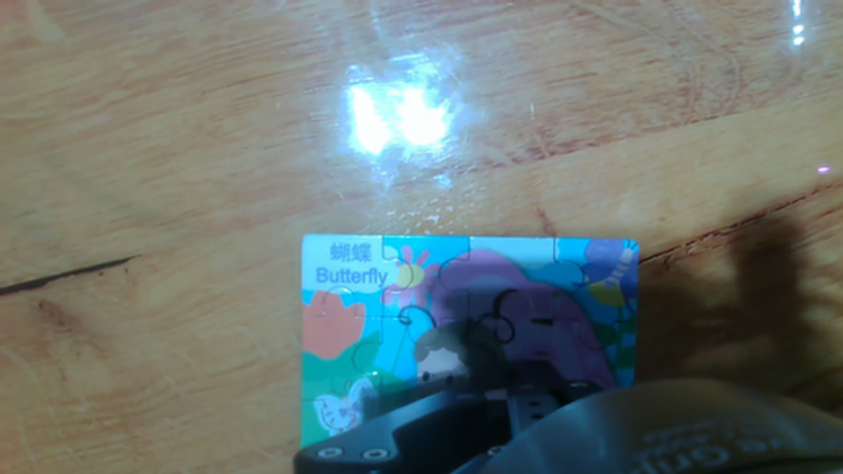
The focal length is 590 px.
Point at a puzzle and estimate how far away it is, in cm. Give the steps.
Location: (435, 308)
Opposite edges: (303, 340), (635, 340)
Size in pixels = 635 − 303 = 332 px
Actual size ≈ 12.1 cm
Distance = focal length × actual size ÷ size in pixels = 590 × 12.1 ÷ 332 = 21.5 cm
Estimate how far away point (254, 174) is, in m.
0.22
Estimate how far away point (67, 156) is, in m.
0.22
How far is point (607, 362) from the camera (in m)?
0.22
